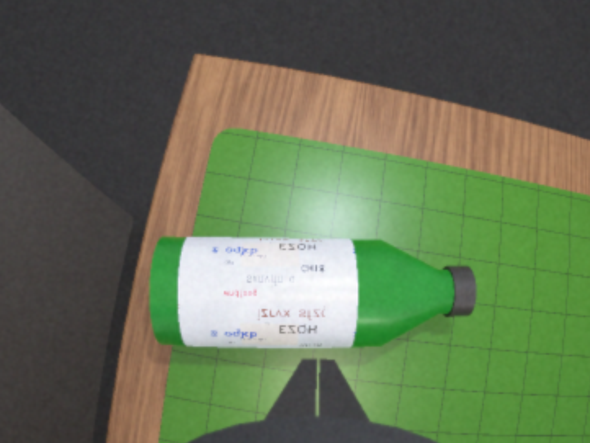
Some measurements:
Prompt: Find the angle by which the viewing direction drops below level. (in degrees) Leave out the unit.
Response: 78

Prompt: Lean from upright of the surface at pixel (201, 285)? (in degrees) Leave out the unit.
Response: 88

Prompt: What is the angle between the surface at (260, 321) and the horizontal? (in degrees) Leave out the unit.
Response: 33

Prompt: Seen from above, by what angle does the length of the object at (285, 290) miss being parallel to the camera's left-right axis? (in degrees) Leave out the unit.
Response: 0

